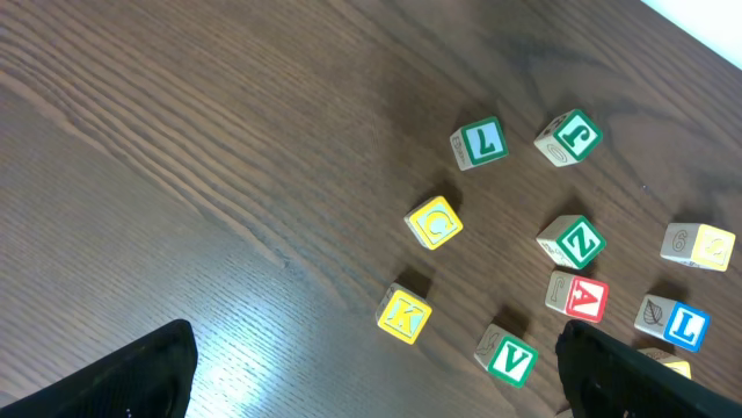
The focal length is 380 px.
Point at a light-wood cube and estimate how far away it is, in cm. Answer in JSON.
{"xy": [570, 239], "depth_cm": 28.1}
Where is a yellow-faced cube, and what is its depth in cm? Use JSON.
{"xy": [434, 222], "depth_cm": 27.5}
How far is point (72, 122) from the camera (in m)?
0.29
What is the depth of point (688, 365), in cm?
28.4
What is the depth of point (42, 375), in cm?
28.1
